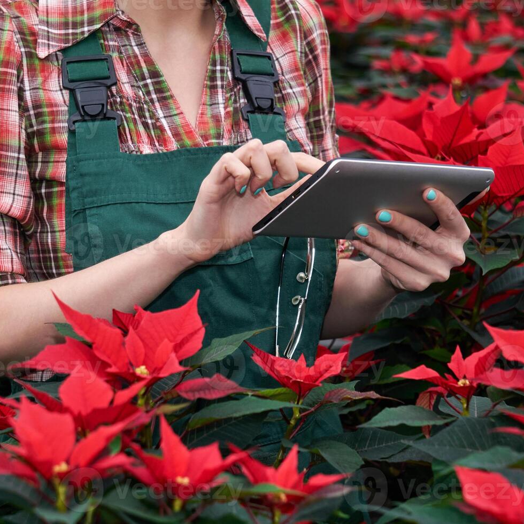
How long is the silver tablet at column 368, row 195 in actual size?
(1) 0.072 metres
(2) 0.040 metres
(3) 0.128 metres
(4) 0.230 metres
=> 4
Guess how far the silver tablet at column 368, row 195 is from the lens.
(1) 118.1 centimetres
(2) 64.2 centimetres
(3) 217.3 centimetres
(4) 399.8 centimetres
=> 1
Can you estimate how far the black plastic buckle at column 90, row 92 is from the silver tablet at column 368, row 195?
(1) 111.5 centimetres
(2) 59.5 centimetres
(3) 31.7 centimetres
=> 3
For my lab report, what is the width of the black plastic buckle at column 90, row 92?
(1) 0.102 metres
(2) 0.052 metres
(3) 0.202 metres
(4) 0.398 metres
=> 2
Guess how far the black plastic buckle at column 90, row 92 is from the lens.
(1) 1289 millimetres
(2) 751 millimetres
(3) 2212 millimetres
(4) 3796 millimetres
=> 1
